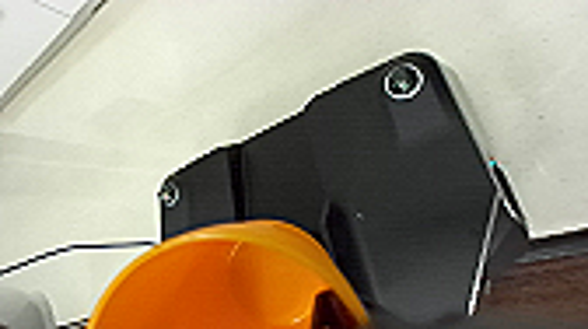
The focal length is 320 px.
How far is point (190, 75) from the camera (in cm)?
104.1
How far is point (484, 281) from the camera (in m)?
0.408
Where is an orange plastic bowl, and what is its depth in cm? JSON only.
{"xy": [246, 274], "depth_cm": 16.3}
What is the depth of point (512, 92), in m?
0.522
